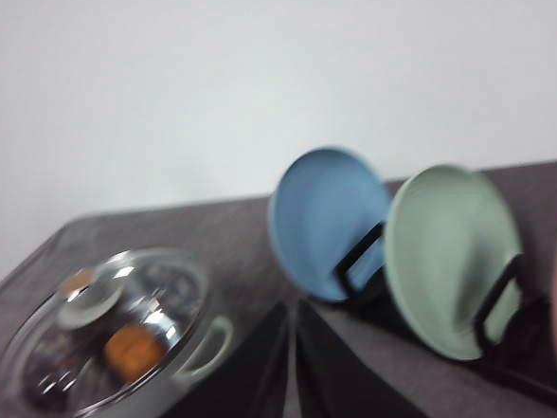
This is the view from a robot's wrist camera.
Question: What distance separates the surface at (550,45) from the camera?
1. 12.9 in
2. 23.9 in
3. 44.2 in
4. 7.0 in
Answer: 2. 23.9 in

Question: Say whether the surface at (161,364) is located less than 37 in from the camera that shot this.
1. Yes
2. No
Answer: 1. Yes

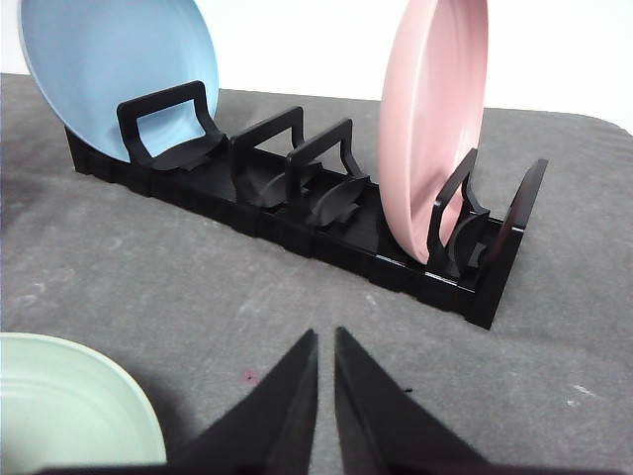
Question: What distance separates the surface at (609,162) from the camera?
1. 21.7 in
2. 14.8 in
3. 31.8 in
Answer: 1. 21.7 in

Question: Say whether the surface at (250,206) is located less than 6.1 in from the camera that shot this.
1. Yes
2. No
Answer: 2. No

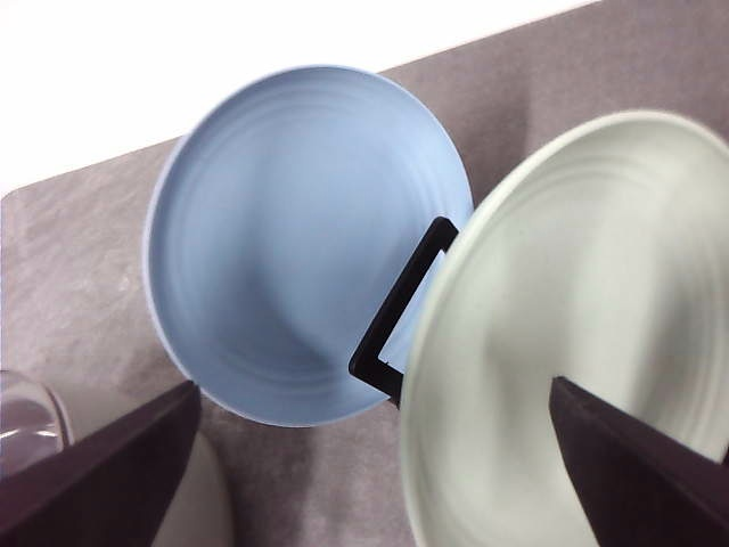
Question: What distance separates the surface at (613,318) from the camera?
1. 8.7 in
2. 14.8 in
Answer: 1. 8.7 in

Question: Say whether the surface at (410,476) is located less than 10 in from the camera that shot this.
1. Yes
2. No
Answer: 1. Yes

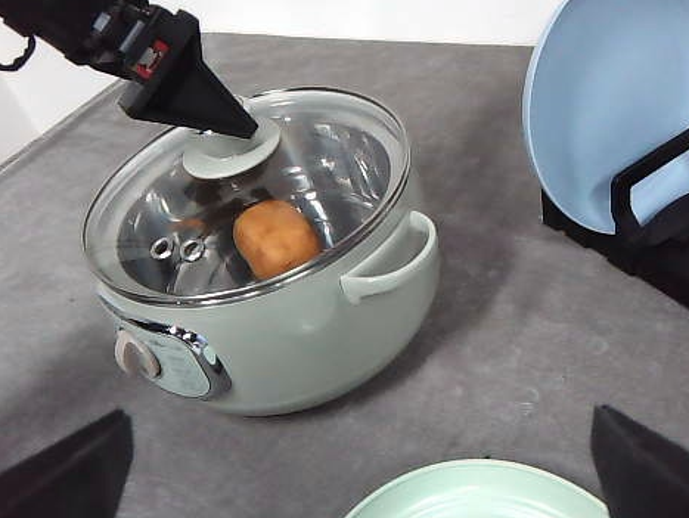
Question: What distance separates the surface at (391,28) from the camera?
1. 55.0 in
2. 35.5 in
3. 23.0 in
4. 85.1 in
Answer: 2. 35.5 in

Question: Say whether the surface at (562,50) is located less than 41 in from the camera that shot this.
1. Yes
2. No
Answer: 1. Yes

